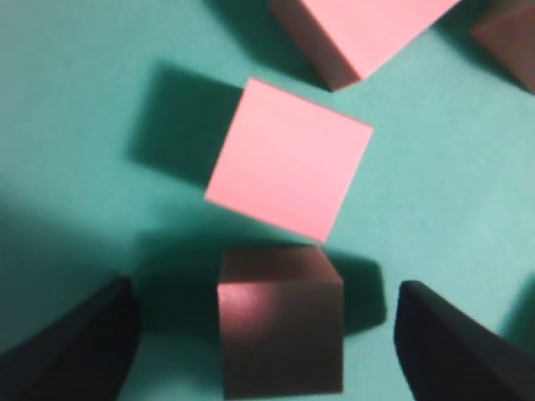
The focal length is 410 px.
Would the brighter pink cube make it through a 7 cm-wide passage?
1) No
2) Yes
=> 2) Yes
Can you tell how far the brighter pink cube is from the camera?
1) 20 cm
2) 9 cm
=> 2) 9 cm
